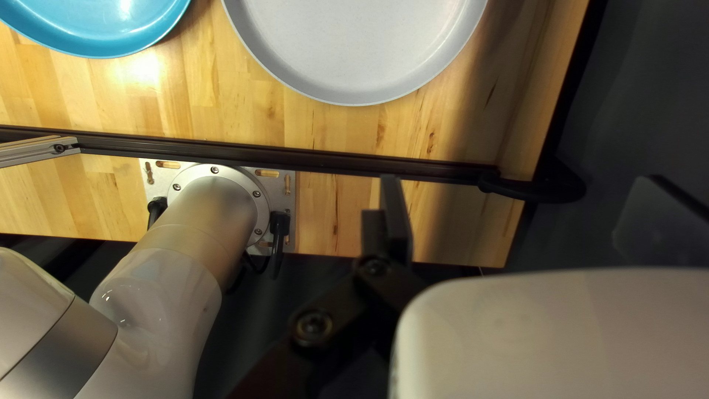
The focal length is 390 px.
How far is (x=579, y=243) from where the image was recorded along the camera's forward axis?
465 mm

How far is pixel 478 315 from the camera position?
71 mm

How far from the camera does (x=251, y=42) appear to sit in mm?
385

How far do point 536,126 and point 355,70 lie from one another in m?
0.21

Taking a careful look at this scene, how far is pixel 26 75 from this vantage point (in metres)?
0.43

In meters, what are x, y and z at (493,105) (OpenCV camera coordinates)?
(0.155, -0.100, 0.427)

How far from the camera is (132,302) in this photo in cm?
31.0

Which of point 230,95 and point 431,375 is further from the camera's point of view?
point 230,95

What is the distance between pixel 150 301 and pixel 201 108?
225 mm

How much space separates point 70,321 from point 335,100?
29.0cm

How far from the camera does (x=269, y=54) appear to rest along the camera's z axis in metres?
0.40

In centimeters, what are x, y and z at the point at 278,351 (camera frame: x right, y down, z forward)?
(-1.7, 3.6, 9.0)

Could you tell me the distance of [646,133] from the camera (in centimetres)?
38.0

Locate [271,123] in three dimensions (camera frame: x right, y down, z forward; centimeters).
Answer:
(-9.0, -8.4, 44.5)

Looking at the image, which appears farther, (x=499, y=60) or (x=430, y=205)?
(x=430, y=205)

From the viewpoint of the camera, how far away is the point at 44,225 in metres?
0.52

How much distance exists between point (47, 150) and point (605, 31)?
620 mm

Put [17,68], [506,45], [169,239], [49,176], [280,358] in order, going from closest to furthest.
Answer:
[280,358]
[169,239]
[506,45]
[17,68]
[49,176]

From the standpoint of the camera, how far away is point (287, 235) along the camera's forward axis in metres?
0.50

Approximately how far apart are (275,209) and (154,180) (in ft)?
0.49

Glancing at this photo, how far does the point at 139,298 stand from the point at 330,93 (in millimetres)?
259

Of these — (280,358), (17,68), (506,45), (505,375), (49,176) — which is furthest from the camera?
(49,176)

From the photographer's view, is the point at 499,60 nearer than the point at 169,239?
No
